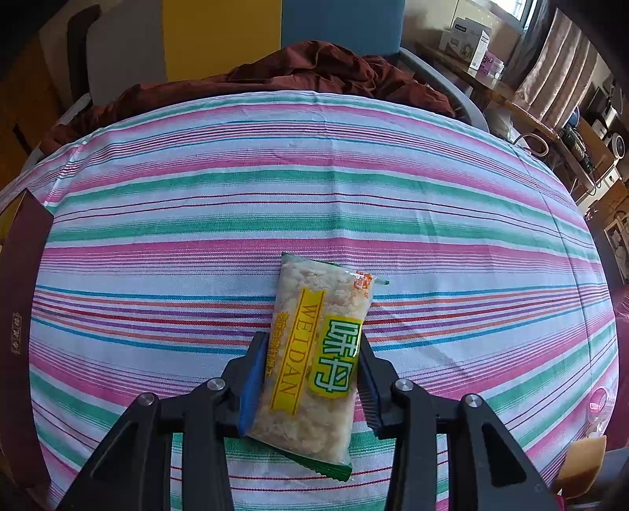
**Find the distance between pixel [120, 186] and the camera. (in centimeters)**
16.3

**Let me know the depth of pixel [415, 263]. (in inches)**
6.0

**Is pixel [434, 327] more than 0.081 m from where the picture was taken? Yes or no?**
Yes

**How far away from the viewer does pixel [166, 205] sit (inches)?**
6.2

